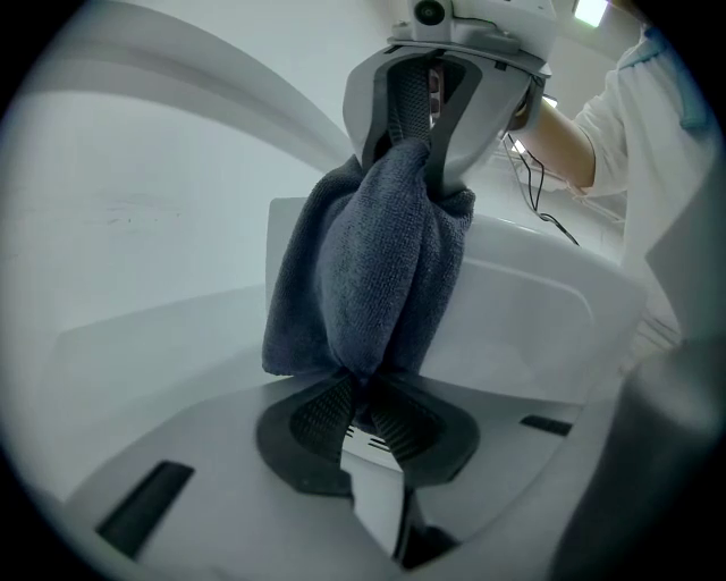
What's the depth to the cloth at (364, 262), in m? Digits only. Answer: 0.079
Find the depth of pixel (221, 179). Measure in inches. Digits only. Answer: 15.4
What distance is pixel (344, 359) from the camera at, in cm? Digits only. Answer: 9.2
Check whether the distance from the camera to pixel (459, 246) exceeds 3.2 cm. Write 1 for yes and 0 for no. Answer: 1
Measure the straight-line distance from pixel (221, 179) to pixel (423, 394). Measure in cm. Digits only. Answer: 68.8
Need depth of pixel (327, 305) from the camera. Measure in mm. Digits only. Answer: 96
